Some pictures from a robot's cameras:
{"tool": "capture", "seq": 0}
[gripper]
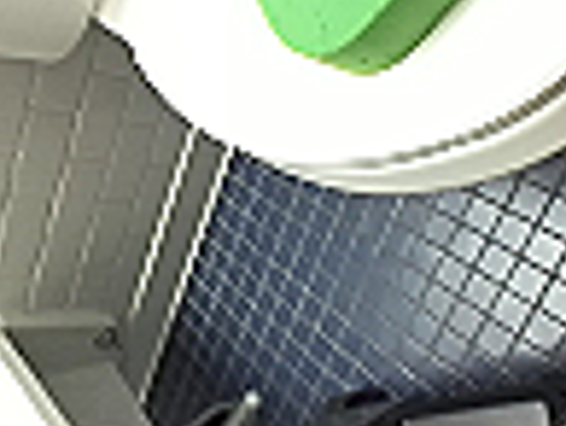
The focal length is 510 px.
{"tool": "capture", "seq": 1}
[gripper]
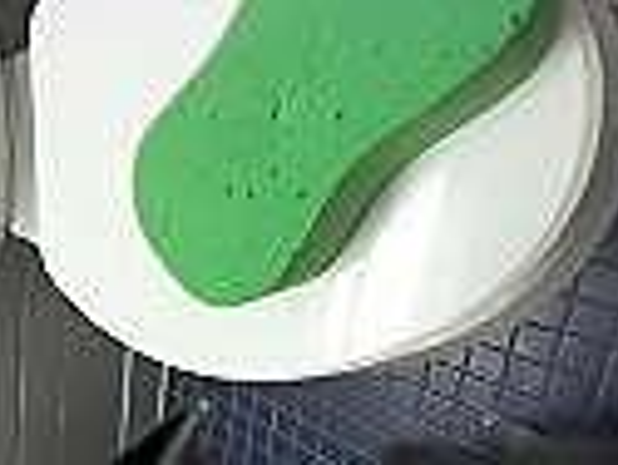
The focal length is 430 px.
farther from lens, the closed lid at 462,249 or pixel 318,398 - pixel 318,398
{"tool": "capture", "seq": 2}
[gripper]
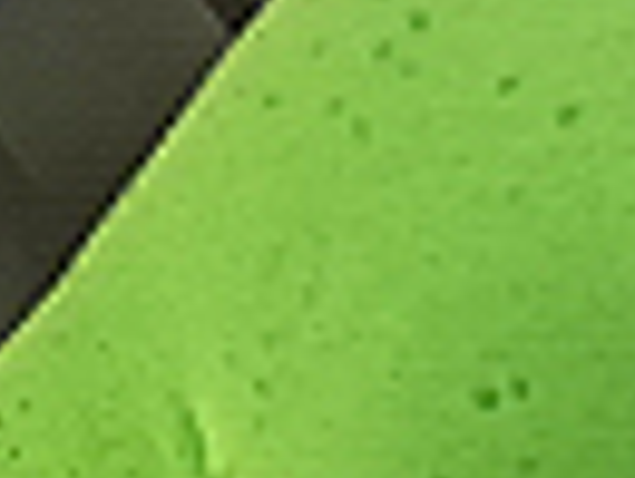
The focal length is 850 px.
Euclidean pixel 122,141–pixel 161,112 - 2.5 centimeters
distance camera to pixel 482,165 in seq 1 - 21.3 centimeters
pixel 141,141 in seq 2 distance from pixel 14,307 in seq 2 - 12.2 centimeters
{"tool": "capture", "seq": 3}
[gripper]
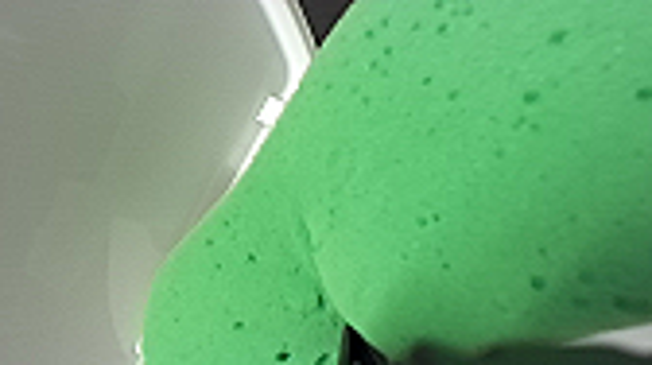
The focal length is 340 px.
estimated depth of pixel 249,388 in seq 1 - 90.4 centimeters
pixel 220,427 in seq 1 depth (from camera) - 96.4 centimeters
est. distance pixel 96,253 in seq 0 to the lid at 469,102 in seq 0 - 90.9 centimeters
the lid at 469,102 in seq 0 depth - 31.4 centimeters
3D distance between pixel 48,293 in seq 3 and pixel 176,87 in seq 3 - 14.0 centimeters
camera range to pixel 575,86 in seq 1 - 19.3 centimeters
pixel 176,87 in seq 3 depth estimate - 19.0 centimeters
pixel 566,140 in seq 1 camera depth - 19.8 centimeters
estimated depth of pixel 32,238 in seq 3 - 17.8 centimeters
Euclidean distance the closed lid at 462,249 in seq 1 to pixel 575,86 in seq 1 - 8.5 centimeters
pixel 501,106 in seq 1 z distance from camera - 20.5 centimeters
